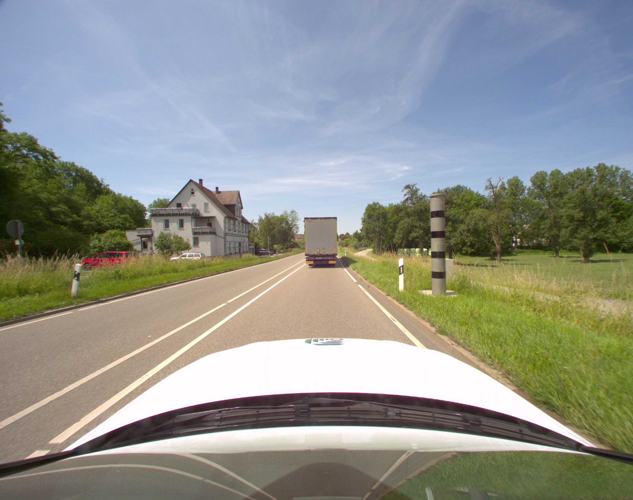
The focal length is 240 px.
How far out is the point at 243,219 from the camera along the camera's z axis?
54.2 m

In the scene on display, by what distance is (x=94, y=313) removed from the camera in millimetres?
5913

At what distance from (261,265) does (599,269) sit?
36018 millimetres

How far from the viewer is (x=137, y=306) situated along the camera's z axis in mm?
6671

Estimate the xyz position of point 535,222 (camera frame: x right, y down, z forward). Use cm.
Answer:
(5592, -664, 6175)

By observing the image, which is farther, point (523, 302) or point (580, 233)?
point (580, 233)

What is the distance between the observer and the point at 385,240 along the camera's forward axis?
61.4 meters

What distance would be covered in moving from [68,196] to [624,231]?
127 metres

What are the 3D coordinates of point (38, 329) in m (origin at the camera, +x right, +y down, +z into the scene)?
(-5.66, 1.59, 4.75)

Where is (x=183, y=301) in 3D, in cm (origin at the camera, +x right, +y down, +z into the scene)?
(-419, 159, 723)

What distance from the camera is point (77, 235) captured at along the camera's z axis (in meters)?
27.5

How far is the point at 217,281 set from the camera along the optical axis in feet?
37.8

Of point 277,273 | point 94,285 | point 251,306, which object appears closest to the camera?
point 251,306

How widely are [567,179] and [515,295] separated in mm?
92224

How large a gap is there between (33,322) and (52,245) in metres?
30.7

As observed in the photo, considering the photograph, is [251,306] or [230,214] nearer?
[251,306]

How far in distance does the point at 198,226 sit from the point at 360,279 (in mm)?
38421

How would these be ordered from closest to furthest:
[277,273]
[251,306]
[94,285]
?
[251,306]
[94,285]
[277,273]

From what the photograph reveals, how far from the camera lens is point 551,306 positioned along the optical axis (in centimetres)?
463

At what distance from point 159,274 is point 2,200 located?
2392 centimetres

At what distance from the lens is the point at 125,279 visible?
1102 centimetres

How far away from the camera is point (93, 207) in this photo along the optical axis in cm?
6228

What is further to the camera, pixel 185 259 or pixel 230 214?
pixel 230 214
